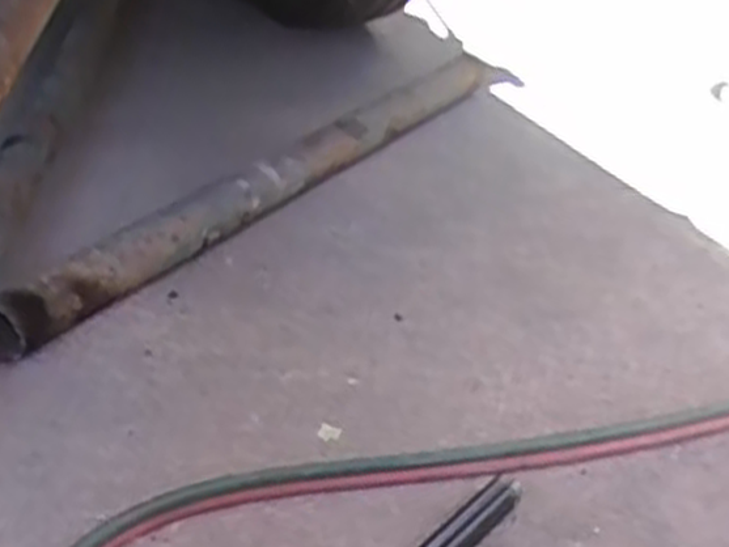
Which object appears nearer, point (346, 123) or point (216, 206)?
point (216, 206)

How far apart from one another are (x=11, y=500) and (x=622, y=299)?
0.634 meters

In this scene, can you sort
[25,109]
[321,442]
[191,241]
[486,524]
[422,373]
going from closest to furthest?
[486,524], [321,442], [422,373], [191,241], [25,109]

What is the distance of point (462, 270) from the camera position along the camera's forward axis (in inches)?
44.97

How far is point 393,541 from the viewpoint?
0.750 m

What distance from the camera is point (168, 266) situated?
105.1 centimetres

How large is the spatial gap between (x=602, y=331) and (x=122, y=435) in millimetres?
478

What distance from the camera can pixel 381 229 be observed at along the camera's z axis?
3.941ft

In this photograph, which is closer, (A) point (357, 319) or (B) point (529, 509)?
(B) point (529, 509)

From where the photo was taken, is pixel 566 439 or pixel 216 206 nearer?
pixel 566 439

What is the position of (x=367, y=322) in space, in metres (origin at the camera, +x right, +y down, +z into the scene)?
(0.003, 0.049, 1.019)

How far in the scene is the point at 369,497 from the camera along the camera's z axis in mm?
788

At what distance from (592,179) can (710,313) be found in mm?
352

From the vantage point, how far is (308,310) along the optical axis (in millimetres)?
1029

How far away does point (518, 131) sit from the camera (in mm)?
1569

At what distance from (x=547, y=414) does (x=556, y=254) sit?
31.1 centimetres

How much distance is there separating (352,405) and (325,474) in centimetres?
11.5

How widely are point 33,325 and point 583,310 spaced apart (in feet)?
1.762

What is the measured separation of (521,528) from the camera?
2.530 feet

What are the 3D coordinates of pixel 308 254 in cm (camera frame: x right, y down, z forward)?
(-6.3, -2.1, 113.0)

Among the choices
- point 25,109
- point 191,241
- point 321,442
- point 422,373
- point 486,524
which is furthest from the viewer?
point 25,109

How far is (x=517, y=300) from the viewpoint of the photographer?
42.80 inches

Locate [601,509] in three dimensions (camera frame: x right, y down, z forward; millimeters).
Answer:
(189, 189, 803)
